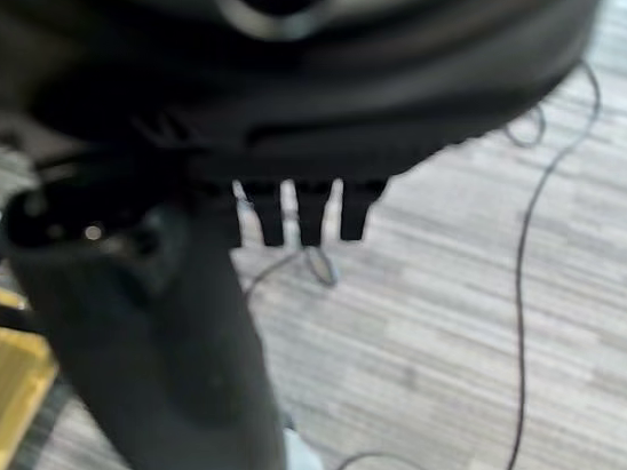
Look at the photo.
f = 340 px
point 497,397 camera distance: 20 inches.
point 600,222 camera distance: 24 inches.
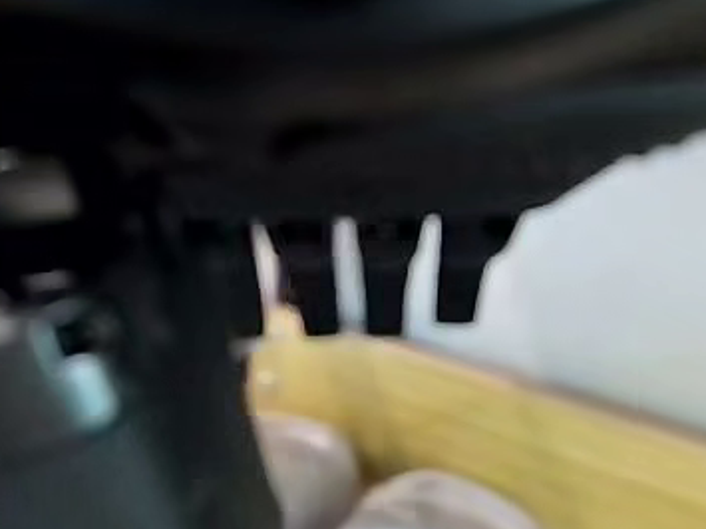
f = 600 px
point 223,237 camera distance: 3 inches.
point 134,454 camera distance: 3 inches.
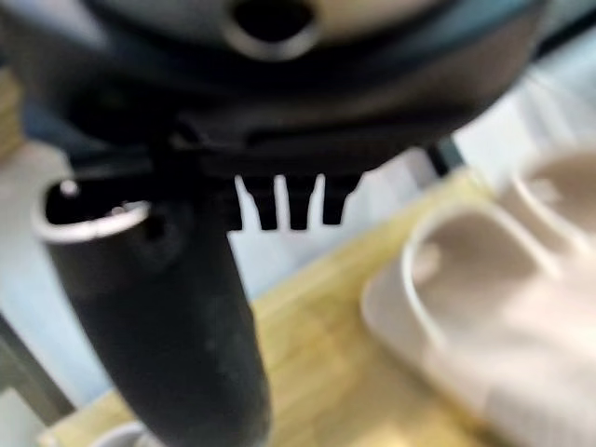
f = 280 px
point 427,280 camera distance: 8 inches.
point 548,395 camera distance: 5 inches.
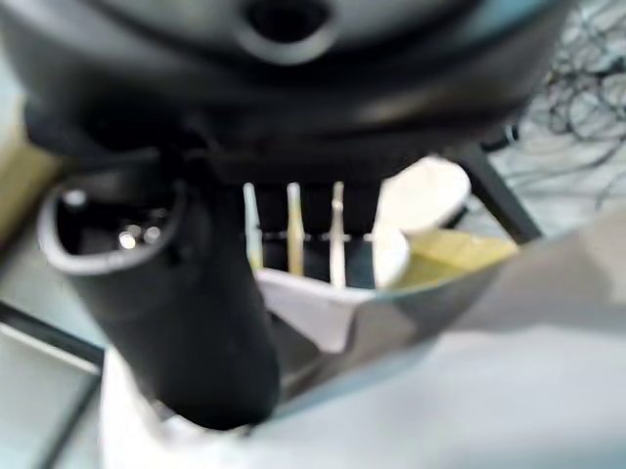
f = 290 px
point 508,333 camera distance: 3 inches.
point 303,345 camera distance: 4 inches.
